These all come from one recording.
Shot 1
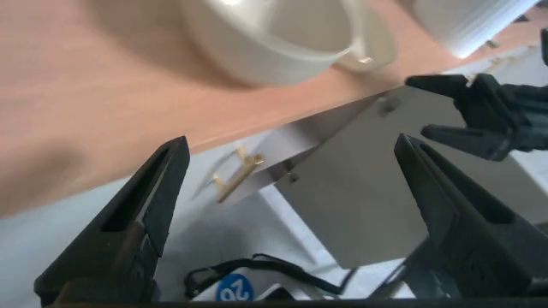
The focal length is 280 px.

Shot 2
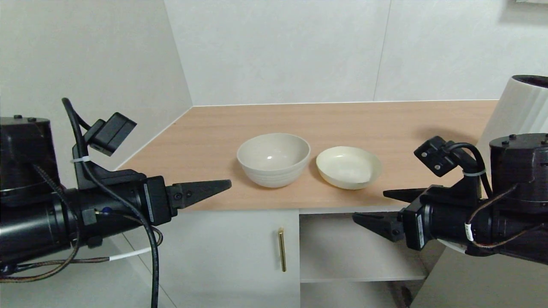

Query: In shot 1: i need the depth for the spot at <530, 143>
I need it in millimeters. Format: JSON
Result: {"result_mm": 260}
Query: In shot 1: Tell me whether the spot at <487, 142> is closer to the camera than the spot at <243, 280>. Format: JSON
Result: {"result": true}
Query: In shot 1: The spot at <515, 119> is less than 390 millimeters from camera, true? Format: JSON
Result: {"result": true}
